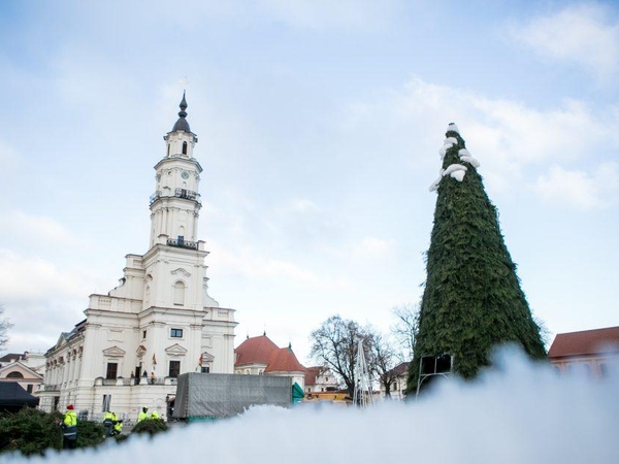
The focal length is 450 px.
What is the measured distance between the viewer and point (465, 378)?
34.0 ft

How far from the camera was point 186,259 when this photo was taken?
176 ft

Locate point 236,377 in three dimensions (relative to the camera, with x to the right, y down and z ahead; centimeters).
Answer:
(-469, 939, 2912)

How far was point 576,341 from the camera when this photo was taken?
5534 cm

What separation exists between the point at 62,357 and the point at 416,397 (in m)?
72.5

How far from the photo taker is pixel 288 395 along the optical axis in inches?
1202

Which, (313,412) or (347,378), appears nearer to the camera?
(313,412)

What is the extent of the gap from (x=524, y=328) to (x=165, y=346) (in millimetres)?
44731

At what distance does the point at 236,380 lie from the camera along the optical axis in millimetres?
28996

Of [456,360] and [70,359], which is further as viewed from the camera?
[70,359]

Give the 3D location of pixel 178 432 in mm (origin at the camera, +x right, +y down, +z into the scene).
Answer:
(-2792, 4286, 9633)

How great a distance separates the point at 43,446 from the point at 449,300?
13.9 metres

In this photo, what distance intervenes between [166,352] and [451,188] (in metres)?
43.5

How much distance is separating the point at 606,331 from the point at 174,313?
165 ft

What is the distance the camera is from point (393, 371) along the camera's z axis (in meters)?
60.0

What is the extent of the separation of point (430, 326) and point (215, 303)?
50698 mm

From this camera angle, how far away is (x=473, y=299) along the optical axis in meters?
11.2

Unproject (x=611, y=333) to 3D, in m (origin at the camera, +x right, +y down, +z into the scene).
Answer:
(34.02, 11.46, 52.17)

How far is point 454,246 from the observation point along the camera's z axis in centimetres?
1204

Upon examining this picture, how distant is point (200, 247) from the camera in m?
54.5

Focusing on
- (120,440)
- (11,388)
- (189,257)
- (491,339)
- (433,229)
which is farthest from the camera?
(189,257)

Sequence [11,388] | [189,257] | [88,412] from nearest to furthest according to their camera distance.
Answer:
[11,388]
[88,412]
[189,257]

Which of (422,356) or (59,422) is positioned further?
(59,422)
